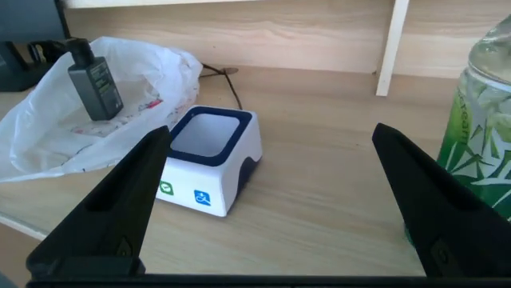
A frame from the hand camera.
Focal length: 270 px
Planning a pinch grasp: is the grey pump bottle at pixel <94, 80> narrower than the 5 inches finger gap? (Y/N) Y
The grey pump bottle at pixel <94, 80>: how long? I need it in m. 0.139 metres
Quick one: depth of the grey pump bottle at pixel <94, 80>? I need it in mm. 447 millimetres
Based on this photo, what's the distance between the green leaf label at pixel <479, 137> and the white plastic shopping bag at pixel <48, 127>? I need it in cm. 54.0 centimetres
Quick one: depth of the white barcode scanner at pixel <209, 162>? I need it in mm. 267 millimetres
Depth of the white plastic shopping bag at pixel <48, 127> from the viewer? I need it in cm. 42.8 centimetres
